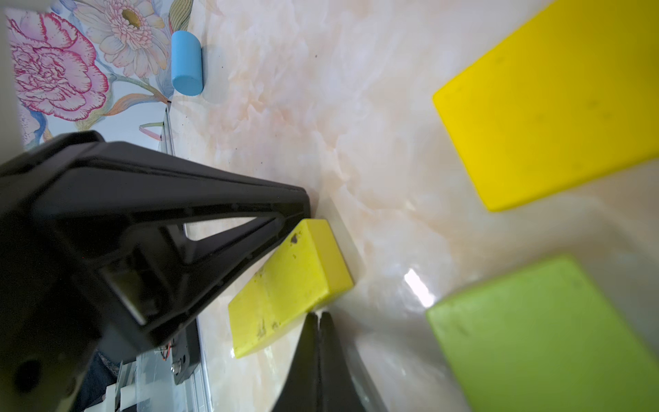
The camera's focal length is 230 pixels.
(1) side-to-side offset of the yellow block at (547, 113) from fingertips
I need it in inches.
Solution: right: 1.6
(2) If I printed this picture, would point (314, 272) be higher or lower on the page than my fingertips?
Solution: Higher
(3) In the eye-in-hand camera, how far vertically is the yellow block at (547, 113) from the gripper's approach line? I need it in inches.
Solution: up: 3.2
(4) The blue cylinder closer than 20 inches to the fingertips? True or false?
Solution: True
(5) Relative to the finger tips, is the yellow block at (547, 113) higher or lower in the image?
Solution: Higher
